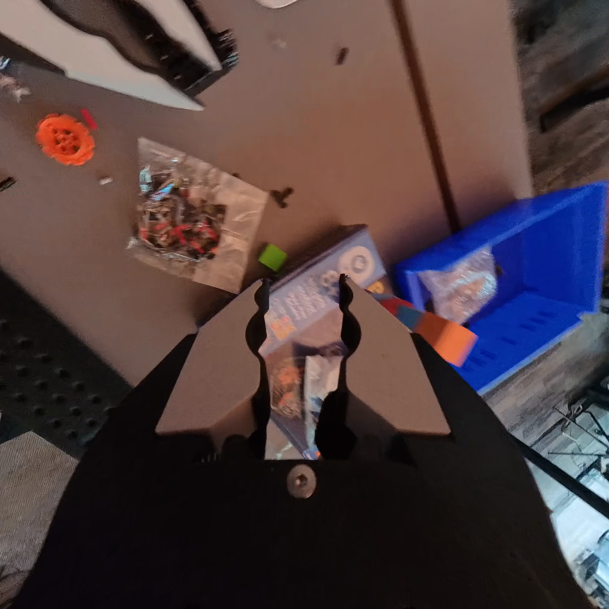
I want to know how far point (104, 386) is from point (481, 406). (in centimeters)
35
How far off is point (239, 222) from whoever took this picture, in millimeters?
298
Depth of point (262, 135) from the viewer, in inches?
11
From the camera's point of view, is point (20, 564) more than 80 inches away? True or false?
False.
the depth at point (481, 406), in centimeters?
7
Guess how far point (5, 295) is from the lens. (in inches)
9
